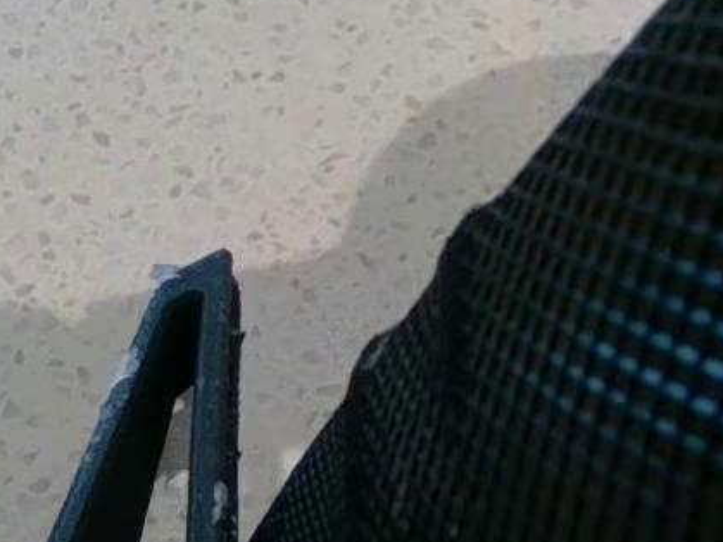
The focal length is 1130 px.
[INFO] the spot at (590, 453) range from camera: 7.0 cm.
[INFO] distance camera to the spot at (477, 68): 26.3 cm.
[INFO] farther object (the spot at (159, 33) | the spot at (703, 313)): The spot at (159, 33).
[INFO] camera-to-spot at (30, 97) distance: 24.5 cm.
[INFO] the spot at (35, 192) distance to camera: 23.5 cm.
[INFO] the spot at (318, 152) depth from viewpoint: 24.8 cm.
